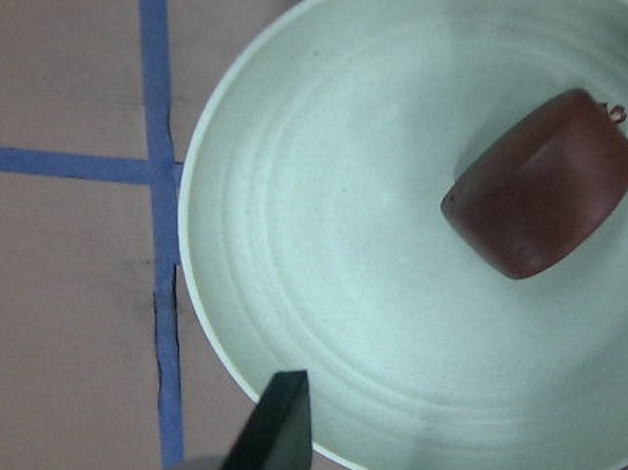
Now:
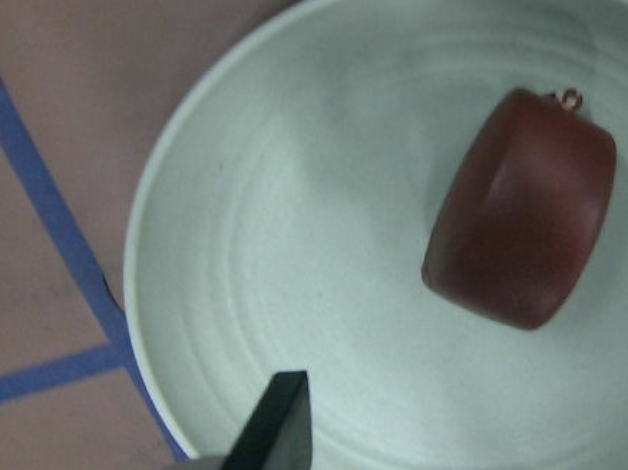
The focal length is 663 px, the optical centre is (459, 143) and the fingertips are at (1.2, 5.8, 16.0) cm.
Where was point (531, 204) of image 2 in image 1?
[559, 180]
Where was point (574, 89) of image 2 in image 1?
[622, 107]
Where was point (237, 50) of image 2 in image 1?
out of view
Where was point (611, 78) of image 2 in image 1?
out of view
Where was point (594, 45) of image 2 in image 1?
out of view
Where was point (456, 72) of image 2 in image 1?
[533, 57]
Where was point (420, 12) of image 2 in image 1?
out of view
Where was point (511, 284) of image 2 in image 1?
[517, 234]
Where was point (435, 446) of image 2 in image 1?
[379, 354]
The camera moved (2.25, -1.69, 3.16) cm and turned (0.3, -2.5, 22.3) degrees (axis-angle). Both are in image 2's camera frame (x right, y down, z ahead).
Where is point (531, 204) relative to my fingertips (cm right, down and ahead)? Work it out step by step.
Same point in image 1: (559, 180)
Lens distortion: small
With the camera's turn undone = (559, 180) rotated by (-0.3, 2.5, -22.3) degrees = (595, 137)
Shift in y = 137 - 204 = -67 px
Pixels from centre = 137 - 143 = -6 px
Depth = (focal length * move down - pixels from centre * move ahead) / shift = (663 * (-1.69) - (-6) * 3.16) / (-67) = (-1120.47 - (-18.96)) / (-67) = -1101.51 / (-67) = 16.4 cm
Right of the camera = (x - centre x) * depth / focal length = (531 - 459) * 16.4 / 663 = 1.8 cm
Down from the camera = (y - centre y) * depth / focal length = (204 - 143) * 16.4 / 663 = 1.5 cm
From the fingertips = (right, down, depth) - fingertips = (1.8, 1.5, 16.4) - (1.2, 5.8, 16.0) = (0.6, -4.3, 0.4) cm
Between the fingers? no
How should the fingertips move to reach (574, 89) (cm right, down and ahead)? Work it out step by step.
Same point in image 1: (622, 107)
Lens distortion: small
With the camera's turn undone = (622, 107) rotated by (-0.3, 2.5, -22.3) degrees = (627, 45)
Shift in x = 627 - 574 = 53 px
Pixels from centre = 627 - 459 = 168 px
Depth = (focal length * move right - pixels from centre * move ahead) / shift = (663 * 2.25 - 168 * 3.16) / 53 = (1491.75 - 530.88) / 53 = 960.87 / 53 = 18.1 cm
Right of the camera = (x - centre x) * depth / focal length = (574 - 459) * 18.1 / 663 = 3.1 cm
Down from the camera = (y - centre y) * depth / focal length = (89 - 143) * 18.1 / 663 = -1.5 cm
From the fingertips = (right, down, depth) - fingertips = (3.1, -1.5, 18.1) - (1.2, 5.8, 16.0) = (1.9, -7.3, 2.1) cm
Between the fingers? no
